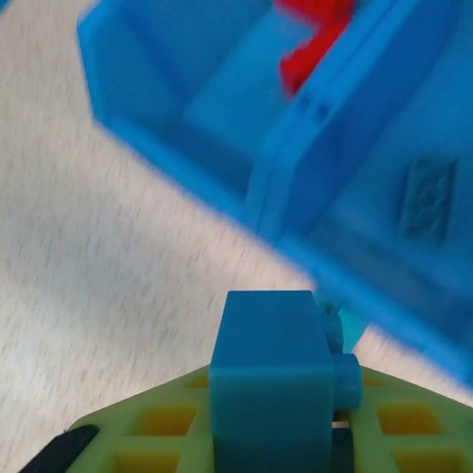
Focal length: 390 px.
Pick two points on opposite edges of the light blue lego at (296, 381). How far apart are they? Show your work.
Real size ≈ 2.7 cm
Endpoints: (210, 381), (362, 381)
Apparent size = 362 − 210 = 152 px
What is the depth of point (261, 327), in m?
0.075
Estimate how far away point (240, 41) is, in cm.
33.7
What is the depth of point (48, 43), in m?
0.376
